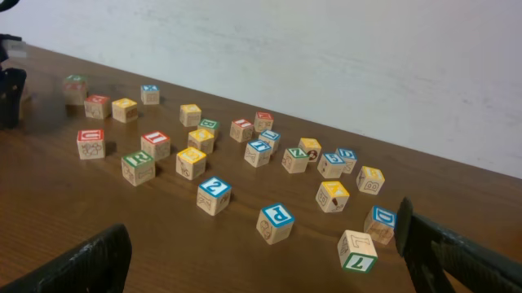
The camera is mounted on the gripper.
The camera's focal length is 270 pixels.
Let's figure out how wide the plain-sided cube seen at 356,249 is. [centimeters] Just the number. 4.1
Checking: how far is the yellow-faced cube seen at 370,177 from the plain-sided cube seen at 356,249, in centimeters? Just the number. 15.8
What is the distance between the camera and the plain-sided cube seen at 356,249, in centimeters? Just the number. 27.9
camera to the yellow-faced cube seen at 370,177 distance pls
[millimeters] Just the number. 407
